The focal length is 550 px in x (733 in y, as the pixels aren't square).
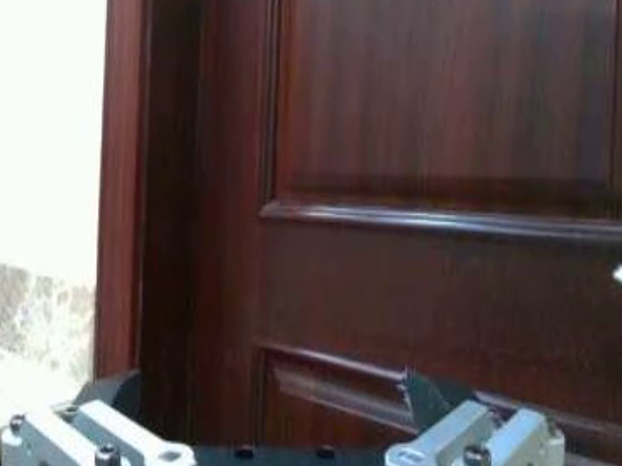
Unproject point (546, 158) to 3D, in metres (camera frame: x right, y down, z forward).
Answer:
(0.227, -0.056, 0.569)

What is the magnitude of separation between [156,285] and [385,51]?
0.376m

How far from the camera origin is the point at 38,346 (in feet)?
2.666

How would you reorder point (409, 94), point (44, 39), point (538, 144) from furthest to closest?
1. point (44, 39)
2. point (409, 94)
3. point (538, 144)

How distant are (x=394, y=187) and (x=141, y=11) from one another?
367 millimetres

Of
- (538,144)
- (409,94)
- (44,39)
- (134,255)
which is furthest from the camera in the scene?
(44,39)

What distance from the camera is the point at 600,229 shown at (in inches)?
21.50

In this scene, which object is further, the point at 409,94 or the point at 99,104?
the point at 99,104

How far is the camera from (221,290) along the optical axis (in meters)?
0.769

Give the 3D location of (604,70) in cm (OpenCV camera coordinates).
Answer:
(27.0, -11.5, 54.4)

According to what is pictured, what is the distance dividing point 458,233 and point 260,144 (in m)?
0.274

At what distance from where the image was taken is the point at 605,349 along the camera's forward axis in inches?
21.41

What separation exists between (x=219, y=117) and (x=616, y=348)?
50.9 cm

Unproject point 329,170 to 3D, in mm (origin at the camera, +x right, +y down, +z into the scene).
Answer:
(20, -59, 687)

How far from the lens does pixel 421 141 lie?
630 millimetres

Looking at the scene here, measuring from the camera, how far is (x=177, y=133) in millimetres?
754

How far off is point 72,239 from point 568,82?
2.173ft

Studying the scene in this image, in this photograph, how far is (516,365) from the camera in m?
0.583

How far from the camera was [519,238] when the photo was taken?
22.87 inches

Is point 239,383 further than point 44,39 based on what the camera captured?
No

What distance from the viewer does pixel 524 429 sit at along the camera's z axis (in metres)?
0.163

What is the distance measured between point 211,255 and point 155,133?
0.500ft

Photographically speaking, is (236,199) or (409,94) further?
(236,199)
